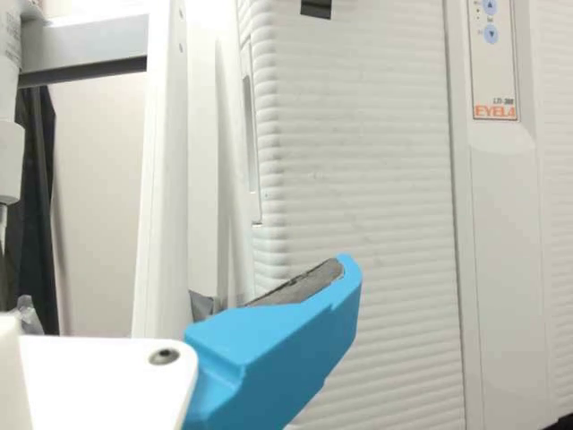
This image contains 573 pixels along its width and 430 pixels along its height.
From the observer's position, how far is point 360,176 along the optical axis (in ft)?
0.875

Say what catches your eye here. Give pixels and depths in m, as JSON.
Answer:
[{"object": "ribbed door", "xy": [368, 179], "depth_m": 0.269}]

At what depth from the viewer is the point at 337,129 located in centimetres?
26.1

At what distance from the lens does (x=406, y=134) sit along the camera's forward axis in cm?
28.0

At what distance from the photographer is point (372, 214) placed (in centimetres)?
27.0

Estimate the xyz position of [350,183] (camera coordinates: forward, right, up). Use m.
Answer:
(0.264, 0.041, 0.021)

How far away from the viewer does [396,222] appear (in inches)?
10.89

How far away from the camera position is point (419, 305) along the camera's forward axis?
0.284 m

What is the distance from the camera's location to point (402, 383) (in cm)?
27.9

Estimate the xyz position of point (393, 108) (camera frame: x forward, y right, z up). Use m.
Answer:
(0.276, 0.073, 0.075)

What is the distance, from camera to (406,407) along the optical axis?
0.281m
